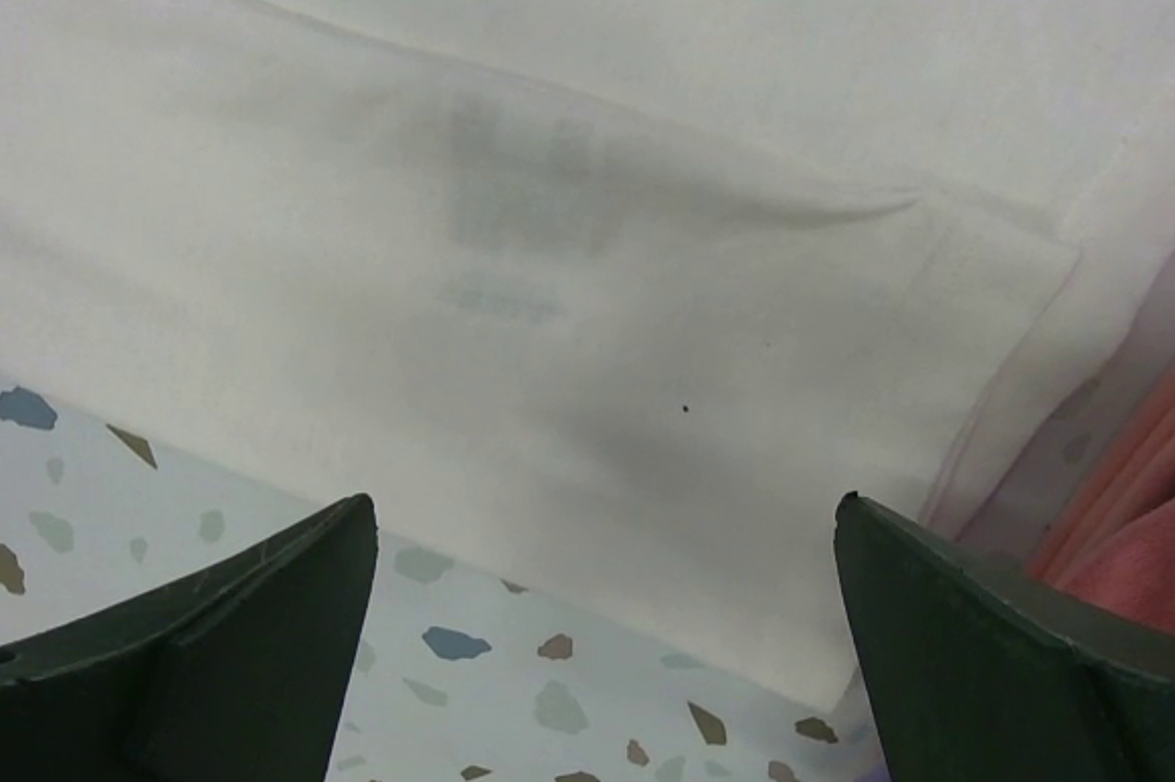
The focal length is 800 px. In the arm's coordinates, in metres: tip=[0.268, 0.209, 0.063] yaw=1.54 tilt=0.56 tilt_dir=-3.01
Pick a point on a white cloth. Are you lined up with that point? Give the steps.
White cloth: at (605, 346)
Going straight down, the gripper lands at: (626, 424)
Gap right in the picture ≈ -0.006 m
Gap up in the picture ≈ 0.021 m
Picture right, in the arm's axes = (cos(yaw), sin(yaw)) = (cos(1.54), sin(1.54)) = (0.031, 1.000)
Picture up, in the arm's axes = (-sin(yaw), cos(yaw)) = (-1.000, 0.031)
Move = gap right × picture right + gap up × picture up = -0.006 × (0.031, 1.000) + 0.021 × (-1.000, 0.031) = (-0.021, -0.005) m
Target = tip + move = (0.268, 0.209) + (-0.021, -0.005) = (0.247, 0.204) m
Distance to move = √((-0.021)² + (-0.005)²) = 0.022 m
Lined up (within 0.02 m)? 0.022 ≥ 0.02, so no
